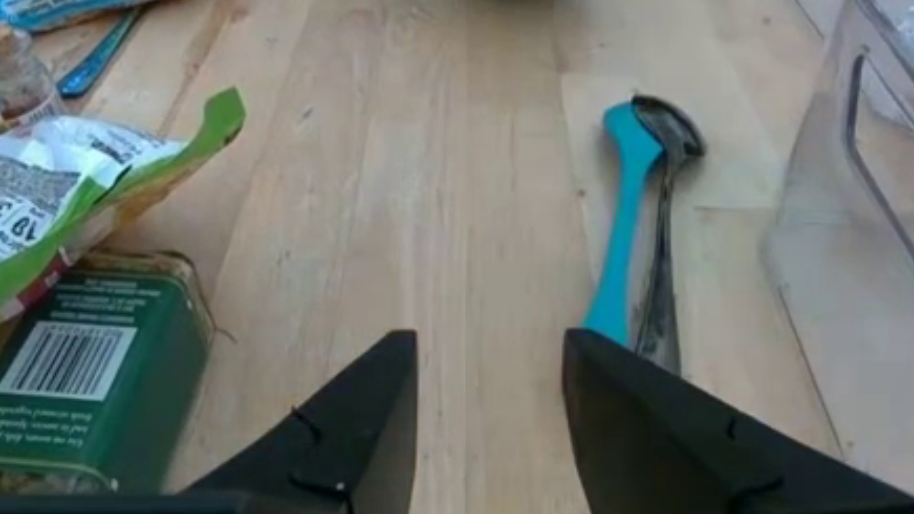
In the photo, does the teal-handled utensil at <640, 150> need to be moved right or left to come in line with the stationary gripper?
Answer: Left
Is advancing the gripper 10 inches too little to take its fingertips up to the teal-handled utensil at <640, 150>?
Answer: Nope
